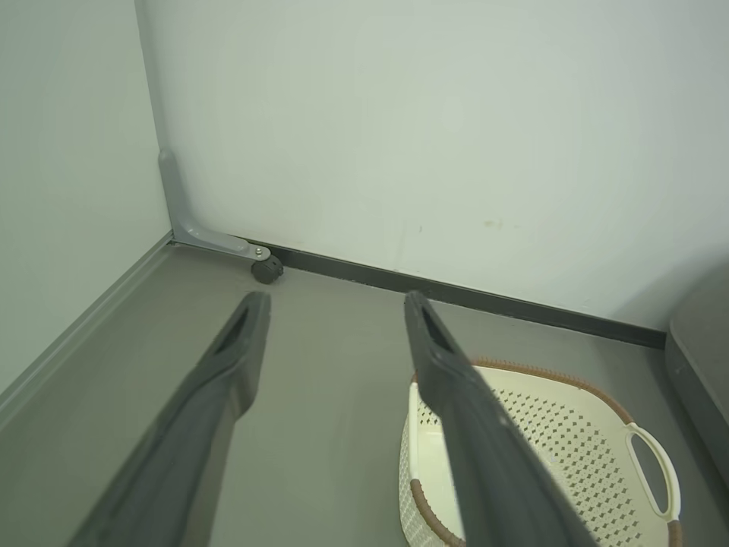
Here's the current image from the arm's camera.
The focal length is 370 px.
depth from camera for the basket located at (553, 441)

57.2 cm

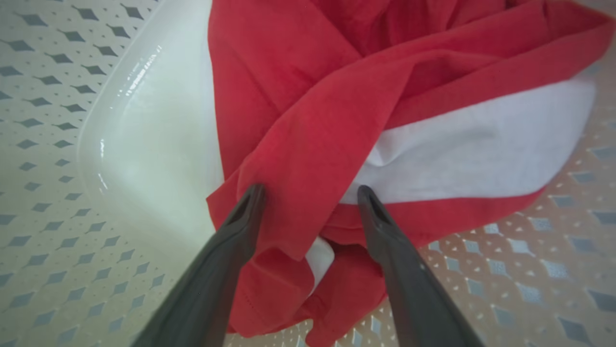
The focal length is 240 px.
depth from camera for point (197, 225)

17.0 cm

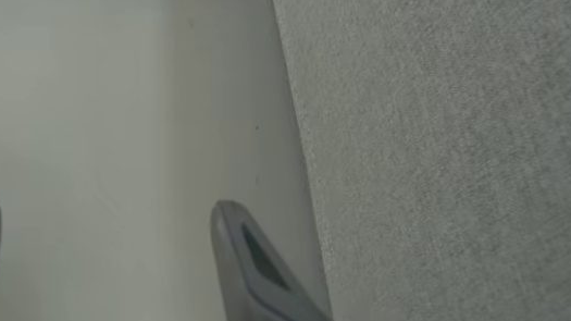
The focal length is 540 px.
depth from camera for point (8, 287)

35.2 cm

